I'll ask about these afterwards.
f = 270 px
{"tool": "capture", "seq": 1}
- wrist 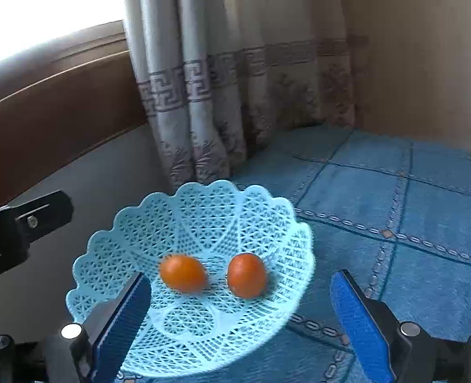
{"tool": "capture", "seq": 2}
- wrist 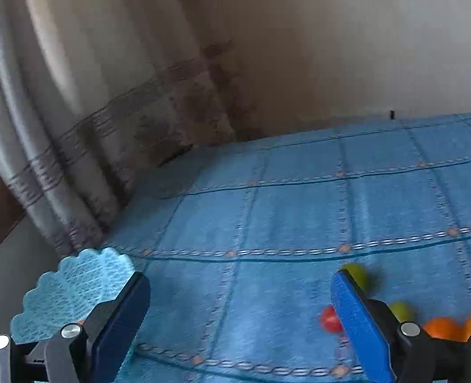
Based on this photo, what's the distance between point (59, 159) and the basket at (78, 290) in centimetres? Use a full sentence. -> The Euclidean distance from point (59, 159) to the basket at (78, 290) measures 19.6 centimetres.
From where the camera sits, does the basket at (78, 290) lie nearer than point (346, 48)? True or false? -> true
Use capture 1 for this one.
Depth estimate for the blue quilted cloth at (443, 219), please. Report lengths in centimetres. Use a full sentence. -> The estimated depth of the blue quilted cloth at (443, 219) from the camera is 25.2 centimetres.
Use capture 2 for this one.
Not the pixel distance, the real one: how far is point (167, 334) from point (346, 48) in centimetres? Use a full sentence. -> A string stretched from point (167, 334) to point (346, 48) would measure 105.5 centimetres.
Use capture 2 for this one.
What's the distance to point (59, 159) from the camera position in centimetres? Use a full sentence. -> The distance between the lens and point (59, 159) is 35.5 centimetres.
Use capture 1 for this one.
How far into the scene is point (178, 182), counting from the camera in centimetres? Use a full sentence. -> The camera is separated from point (178, 182) by 35.2 centimetres.
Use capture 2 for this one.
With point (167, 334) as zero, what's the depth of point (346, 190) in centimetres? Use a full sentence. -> How much farther point (346, 190) is than point (167, 334) from the camera: 8.5 centimetres.
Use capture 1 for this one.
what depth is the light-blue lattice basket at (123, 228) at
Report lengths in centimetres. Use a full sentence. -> The camera is separated from the light-blue lattice basket at (123, 228) by 27.9 centimetres.
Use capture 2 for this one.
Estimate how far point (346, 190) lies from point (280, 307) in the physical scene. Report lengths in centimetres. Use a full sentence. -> The distance from point (280, 307) to point (346, 190) is 17.5 centimetres.
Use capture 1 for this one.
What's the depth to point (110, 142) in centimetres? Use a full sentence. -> Seen from the camera, point (110, 142) lies at a depth of 34.6 centimetres.
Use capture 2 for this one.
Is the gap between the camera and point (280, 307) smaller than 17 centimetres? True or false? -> false
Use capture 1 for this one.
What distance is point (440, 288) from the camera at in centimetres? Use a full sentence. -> By my estimate, point (440, 288) is 18.7 centimetres from the camera.
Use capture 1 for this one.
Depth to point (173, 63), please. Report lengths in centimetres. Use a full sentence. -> Point (173, 63) lies at roughly 28.2 centimetres from the camera.
